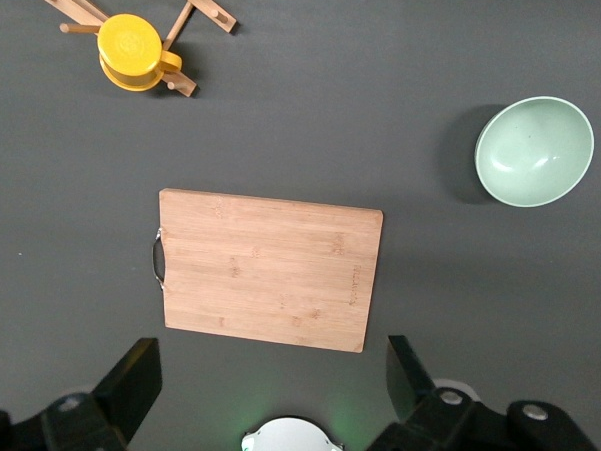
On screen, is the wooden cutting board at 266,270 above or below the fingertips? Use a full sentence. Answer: In the photo, the wooden cutting board at 266,270 is above the fingertips.
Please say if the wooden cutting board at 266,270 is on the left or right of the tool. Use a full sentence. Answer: Relative to the gripper, the wooden cutting board at 266,270 is on the left.
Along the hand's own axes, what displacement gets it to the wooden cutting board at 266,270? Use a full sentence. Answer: The TCP reaches the wooden cutting board at 266,270 after a tool-frame translation of 0.041 m to the left, 0.061 m down and 0.431 m forward.
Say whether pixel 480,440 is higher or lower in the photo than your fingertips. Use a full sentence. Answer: In the photo, pixel 480,440 appears lower than the fingertips.
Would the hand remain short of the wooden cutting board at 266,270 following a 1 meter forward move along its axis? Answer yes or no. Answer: no
